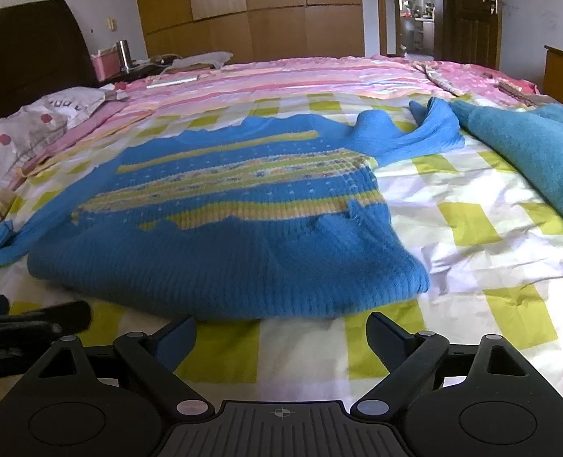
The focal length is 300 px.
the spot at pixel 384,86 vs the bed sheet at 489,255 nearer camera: the bed sheet at 489,255
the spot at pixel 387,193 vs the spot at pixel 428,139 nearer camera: the spot at pixel 387,193
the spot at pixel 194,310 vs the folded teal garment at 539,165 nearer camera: the spot at pixel 194,310
